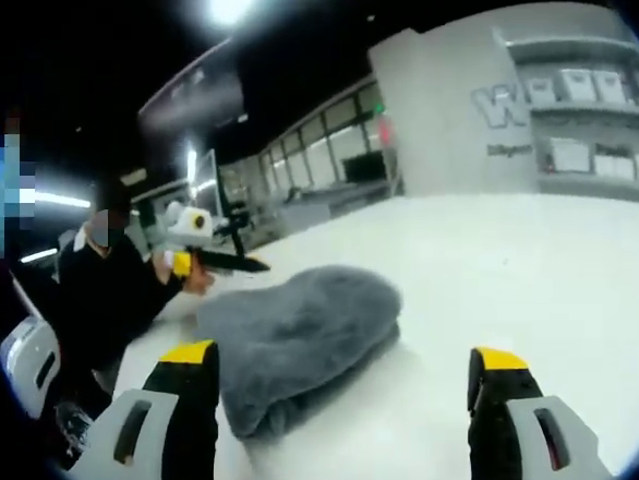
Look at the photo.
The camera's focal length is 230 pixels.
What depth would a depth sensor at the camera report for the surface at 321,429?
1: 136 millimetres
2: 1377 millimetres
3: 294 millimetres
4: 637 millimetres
1
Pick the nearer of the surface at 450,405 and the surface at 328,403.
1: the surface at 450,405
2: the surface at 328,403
1
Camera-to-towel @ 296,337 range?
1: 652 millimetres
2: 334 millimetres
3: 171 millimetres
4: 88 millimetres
3
